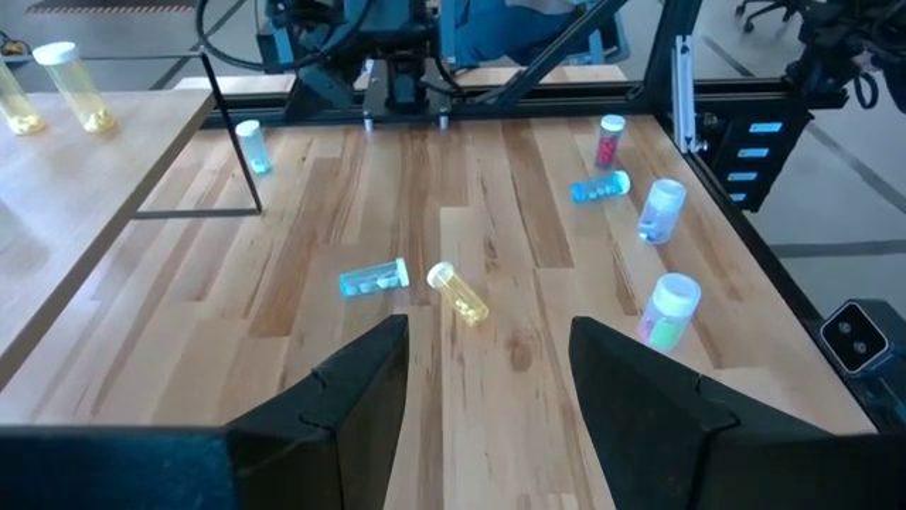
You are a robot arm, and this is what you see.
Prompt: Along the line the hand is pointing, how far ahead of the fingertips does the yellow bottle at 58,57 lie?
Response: 26.4cm ahead.

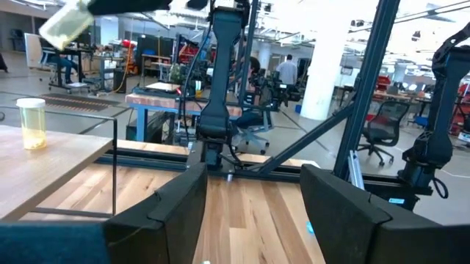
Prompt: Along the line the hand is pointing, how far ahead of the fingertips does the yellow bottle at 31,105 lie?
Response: 18.8cm ahead.

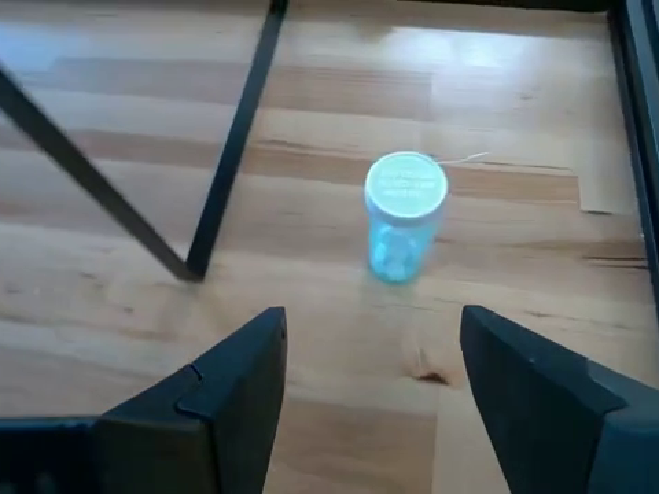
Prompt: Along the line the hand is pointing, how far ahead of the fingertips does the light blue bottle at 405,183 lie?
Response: 4.9cm ahead.

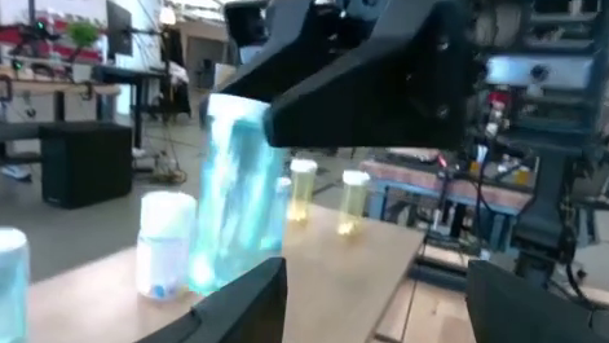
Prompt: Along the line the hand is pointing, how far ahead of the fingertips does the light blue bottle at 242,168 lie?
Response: 3.0cm ahead.

